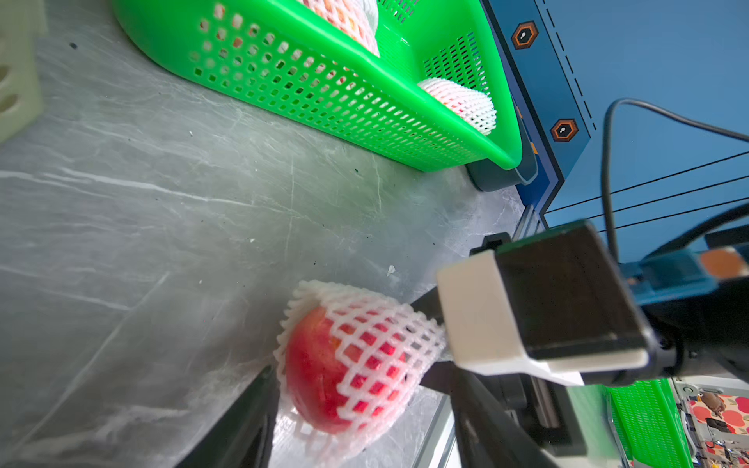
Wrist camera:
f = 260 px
Compared with the fingertips, the green basket at (282, 61) sits off to the side by 47 mm to the left.
To line up on the green basket at (282, 61), the camera view shows the gripper should go up.
The along-axis distance from the fingertips to the green basket at (282, 61) works out to 107 mm.
